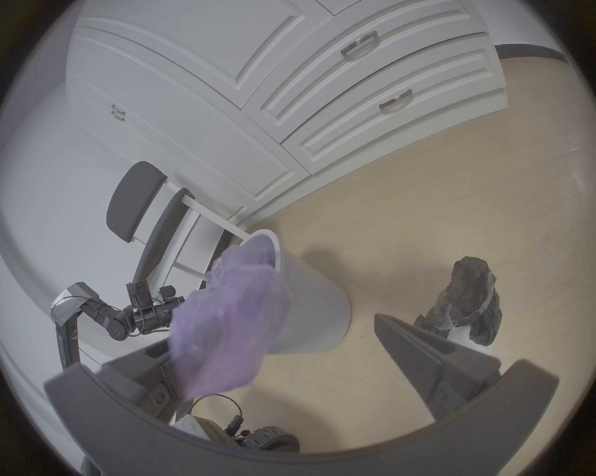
Depth of the surface at [365, 107] from the viewer?
37.1 cm
From the camera, how far is the surface at [374, 373]?
22.8 cm
How far does the camera sit from the surface at [274, 135]?
50.8 cm
